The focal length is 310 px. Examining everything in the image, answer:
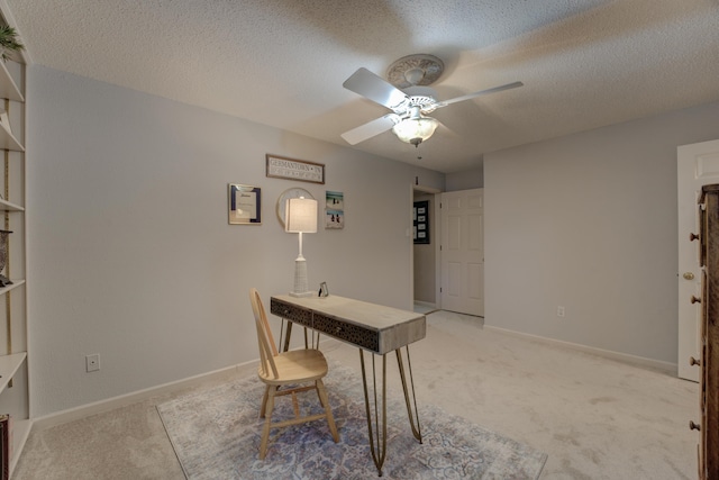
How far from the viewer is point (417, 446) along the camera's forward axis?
175 centimetres

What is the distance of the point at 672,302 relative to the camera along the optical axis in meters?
2.73

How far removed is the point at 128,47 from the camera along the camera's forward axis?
1776 millimetres

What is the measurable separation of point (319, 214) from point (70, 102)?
6.82ft

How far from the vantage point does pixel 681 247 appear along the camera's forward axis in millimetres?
2574

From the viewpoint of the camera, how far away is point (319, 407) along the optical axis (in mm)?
2178

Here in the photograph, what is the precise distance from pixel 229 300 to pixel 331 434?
145cm

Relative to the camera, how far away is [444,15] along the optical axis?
1.52 metres

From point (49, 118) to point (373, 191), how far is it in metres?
2.92

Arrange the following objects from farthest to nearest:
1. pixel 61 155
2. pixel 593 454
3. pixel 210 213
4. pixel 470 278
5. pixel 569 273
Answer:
1. pixel 470 278
2. pixel 569 273
3. pixel 210 213
4. pixel 61 155
5. pixel 593 454

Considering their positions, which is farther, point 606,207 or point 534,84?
point 606,207

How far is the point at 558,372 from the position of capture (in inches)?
107

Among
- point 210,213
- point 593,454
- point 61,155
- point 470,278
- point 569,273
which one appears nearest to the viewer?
point 593,454

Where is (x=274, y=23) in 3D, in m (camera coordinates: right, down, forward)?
(-0.43, -1.10, 1.58)

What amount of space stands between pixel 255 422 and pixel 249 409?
17 cm

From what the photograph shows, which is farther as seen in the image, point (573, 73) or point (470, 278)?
point (470, 278)

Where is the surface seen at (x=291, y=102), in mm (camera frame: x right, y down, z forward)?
(-539, -1088, 2469)

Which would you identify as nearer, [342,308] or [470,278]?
[342,308]

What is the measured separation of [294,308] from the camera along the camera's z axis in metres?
2.10

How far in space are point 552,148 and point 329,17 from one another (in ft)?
9.63

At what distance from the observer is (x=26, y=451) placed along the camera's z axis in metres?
1.72

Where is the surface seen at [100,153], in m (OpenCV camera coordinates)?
(-1.79, -0.60, 2.16)

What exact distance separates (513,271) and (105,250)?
3980 mm
